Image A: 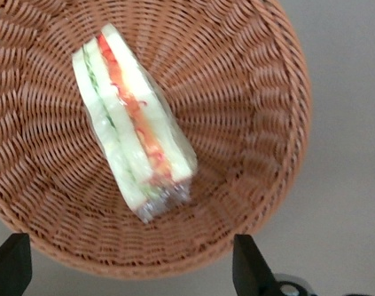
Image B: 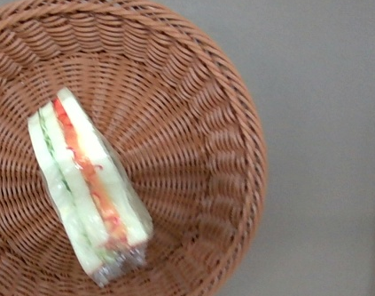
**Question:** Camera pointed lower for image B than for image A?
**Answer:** no

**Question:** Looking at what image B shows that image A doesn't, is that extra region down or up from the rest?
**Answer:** up

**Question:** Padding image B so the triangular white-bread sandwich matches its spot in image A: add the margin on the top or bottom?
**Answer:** bottom

